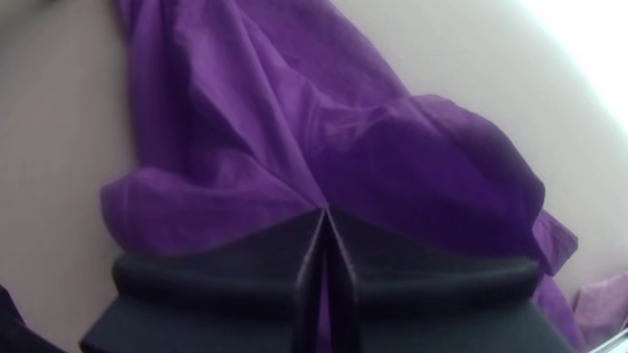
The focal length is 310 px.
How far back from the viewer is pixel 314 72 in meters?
0.201

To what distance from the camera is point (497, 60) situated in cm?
23.1

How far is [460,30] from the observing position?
23.7 centimetres

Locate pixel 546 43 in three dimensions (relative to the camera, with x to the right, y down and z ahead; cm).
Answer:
(27.3, -14.6, 25.2)

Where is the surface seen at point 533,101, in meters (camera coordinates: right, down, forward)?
(0.204, -0.063, 0.223)

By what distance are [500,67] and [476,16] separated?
0.067 m

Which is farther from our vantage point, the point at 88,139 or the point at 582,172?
the point at 582,172

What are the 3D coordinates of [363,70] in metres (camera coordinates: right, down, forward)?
(0.035, -0.075, 0.204)

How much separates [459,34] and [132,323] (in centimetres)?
29.8

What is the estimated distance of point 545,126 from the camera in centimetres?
21.5

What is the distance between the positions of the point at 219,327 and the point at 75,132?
0.223 metres

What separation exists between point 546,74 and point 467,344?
32.3 centimetres

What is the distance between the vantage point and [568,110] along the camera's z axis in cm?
22.5

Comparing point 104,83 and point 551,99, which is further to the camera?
point 551,99

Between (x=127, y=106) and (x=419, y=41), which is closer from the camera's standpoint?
(x=127, y=106)

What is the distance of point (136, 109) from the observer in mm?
176

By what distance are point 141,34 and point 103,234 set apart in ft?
0.455

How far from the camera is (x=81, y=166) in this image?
0.564 feet

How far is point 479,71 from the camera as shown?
22.4 cm

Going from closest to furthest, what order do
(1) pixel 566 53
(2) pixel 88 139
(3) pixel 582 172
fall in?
(2) pixel 88 139
(3) pixel 582 172
(1) pixel 566 53

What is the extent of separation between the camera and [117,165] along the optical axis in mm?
175

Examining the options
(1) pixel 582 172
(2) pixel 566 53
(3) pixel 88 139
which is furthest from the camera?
(2) pixel 566 53

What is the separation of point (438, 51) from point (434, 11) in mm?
54
